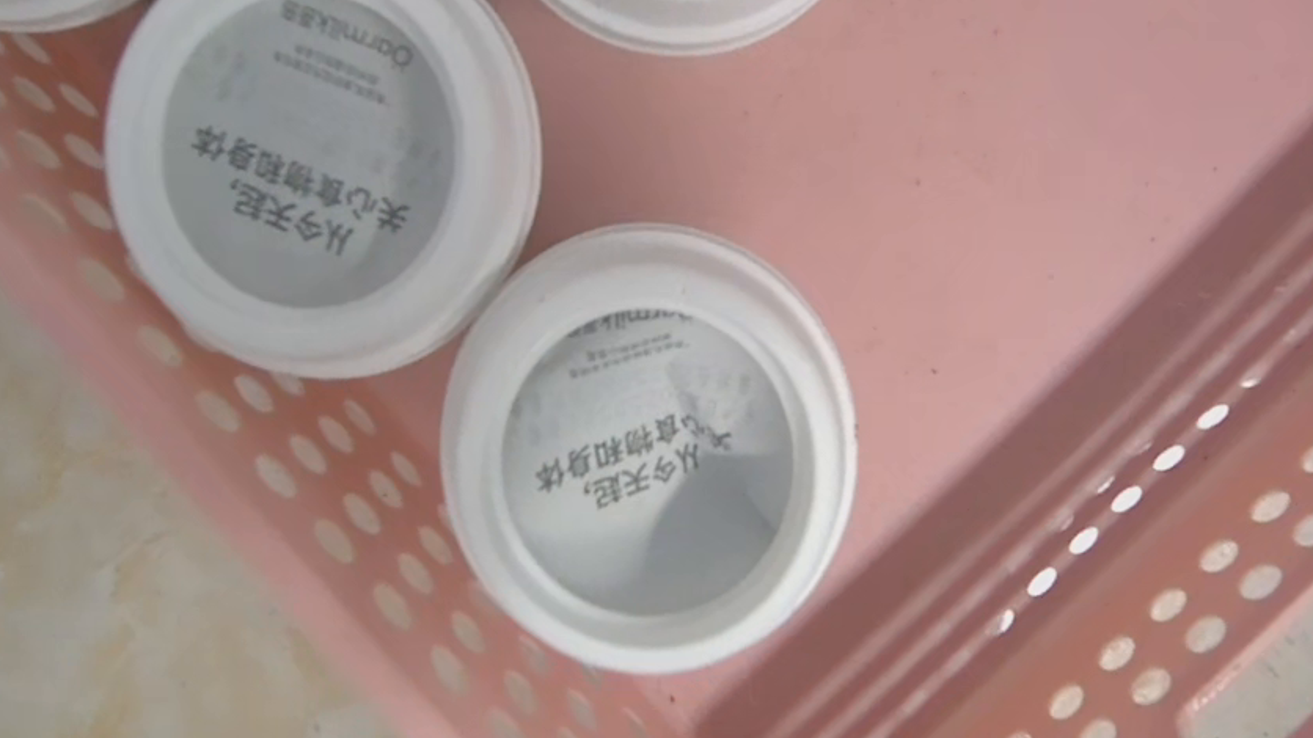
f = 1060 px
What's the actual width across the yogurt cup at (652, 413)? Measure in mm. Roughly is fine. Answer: 66 mm
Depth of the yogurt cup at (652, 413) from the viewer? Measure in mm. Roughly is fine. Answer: 181 mm
